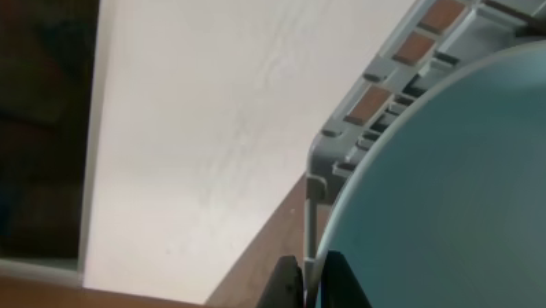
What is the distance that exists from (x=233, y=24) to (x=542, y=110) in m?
0.49

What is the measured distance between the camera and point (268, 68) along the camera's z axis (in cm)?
61.5

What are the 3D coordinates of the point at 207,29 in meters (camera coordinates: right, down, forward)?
(-0.082, -0.159, 0.571)

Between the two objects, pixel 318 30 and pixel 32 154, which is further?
pixel 32 154

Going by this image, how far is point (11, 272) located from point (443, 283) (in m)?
1.45

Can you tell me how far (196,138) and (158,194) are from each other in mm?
215

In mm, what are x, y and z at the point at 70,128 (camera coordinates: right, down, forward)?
(-669, -88, 1547)

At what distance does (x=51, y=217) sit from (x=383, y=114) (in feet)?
3.65

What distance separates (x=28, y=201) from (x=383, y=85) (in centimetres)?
120.7

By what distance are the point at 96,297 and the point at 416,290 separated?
1.39 m

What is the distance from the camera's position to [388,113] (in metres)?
0.44

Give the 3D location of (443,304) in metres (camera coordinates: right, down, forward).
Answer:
(0.050, 0.043, 0.127)

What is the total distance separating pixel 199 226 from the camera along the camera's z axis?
1008 millimetres

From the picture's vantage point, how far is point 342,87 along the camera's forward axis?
2.082 ft

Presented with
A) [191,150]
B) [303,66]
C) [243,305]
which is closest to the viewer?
[303,66]

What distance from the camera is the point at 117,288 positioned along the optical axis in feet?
4.47

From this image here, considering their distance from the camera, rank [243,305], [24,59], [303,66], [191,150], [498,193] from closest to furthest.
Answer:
[498,193], [303,66], [191,150], [243,305], [24,59]

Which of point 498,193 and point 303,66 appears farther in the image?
point 303,66

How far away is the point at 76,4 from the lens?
6.009 feet

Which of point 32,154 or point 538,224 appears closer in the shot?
point 538,224

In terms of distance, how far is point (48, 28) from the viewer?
1.73m

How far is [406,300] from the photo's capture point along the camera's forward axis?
124 millimetres

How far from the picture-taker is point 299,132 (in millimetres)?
726
